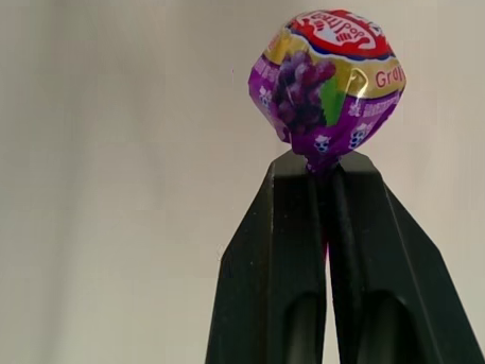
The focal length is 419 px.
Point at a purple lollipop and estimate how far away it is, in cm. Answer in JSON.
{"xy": [326, 89], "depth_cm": 7.3}
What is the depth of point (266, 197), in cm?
7.4
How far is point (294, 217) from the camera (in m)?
0.07
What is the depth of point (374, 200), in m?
0.07
